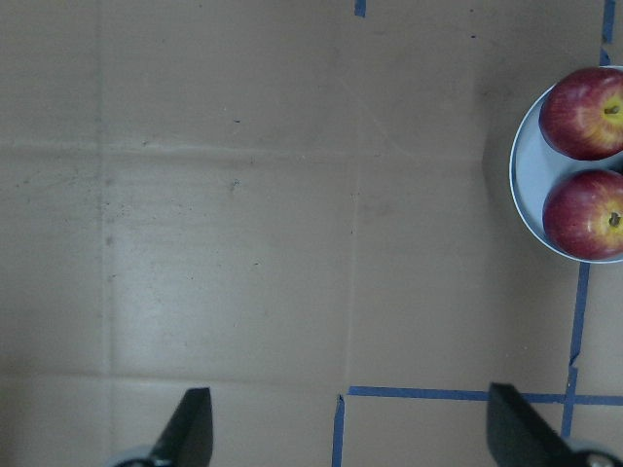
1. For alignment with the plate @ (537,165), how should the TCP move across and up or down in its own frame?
Right 7.9 in, up 3.7 in.
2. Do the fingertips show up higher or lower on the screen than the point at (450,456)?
Higher.
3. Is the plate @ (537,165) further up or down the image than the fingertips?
Up.
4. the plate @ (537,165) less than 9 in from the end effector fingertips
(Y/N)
N.
